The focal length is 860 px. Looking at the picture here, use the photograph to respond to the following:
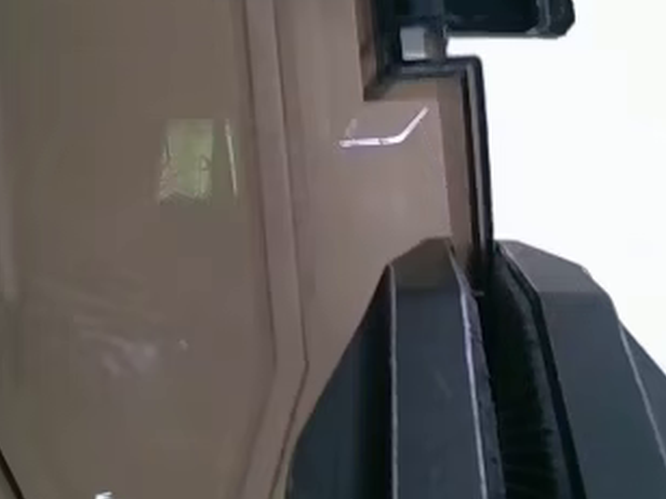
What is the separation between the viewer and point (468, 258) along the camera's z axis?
3.61 inches

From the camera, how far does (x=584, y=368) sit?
0.068 m

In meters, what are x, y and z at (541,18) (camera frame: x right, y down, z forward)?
(0.025, -0.028, 0.101)

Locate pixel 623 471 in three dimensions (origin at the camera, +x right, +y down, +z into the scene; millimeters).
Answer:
(21, 16, 61)

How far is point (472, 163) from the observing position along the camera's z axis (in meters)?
0.113

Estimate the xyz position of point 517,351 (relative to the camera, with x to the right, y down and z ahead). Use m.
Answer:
(0.016, 0.009, 0.073)

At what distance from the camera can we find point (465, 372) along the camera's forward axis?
0.069m

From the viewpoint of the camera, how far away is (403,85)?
4.02 inches

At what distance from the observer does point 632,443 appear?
6.3 cm

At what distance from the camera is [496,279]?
0.083 meters

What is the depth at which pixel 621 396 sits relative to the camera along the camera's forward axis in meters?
0.067

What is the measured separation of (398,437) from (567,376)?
0.048 ft

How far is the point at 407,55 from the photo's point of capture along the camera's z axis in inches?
3.81
